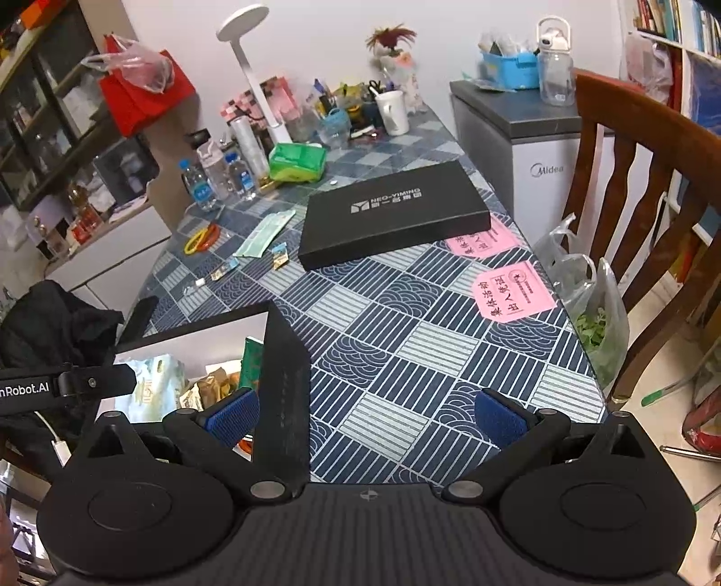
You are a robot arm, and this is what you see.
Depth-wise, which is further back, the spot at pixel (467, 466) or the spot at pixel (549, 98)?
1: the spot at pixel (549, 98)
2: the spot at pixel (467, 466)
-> 1
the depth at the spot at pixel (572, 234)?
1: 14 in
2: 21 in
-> 2
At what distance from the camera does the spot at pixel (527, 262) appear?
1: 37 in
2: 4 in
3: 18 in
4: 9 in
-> 3
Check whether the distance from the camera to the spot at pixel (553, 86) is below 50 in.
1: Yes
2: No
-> 1
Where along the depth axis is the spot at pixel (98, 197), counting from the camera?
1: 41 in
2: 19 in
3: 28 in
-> 1
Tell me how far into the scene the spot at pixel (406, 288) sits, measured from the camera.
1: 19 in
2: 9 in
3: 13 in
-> 1
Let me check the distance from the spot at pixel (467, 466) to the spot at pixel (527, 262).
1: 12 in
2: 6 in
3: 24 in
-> 1
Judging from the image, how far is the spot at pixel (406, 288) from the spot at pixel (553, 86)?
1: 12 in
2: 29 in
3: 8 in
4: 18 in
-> 2
